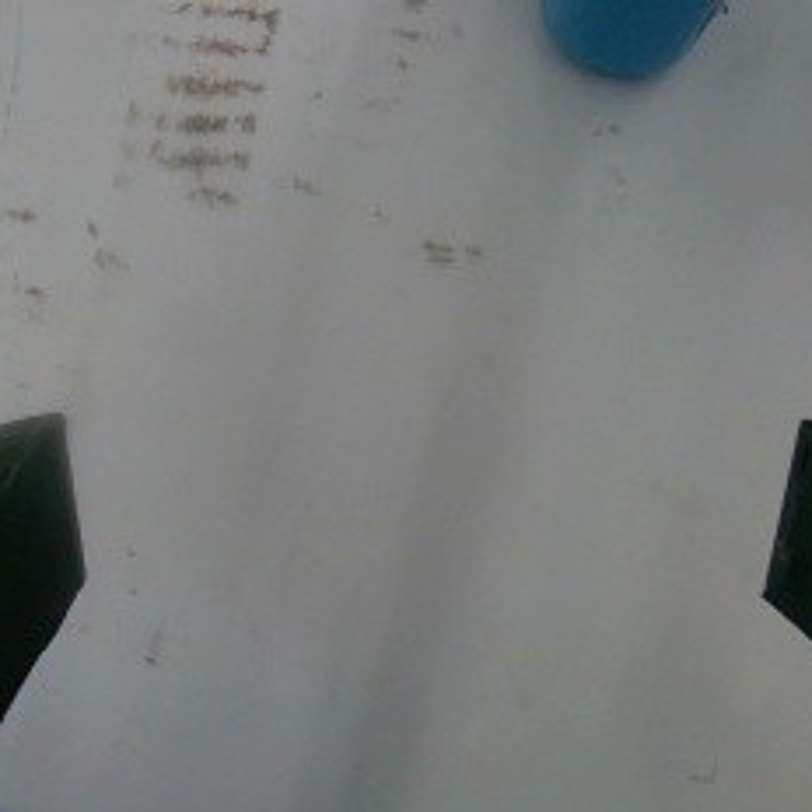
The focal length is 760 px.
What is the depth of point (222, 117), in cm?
22.5
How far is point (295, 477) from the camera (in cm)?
22.1
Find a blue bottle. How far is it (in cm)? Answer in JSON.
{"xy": [649, 43], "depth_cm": 19.7}
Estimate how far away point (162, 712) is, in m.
0.223
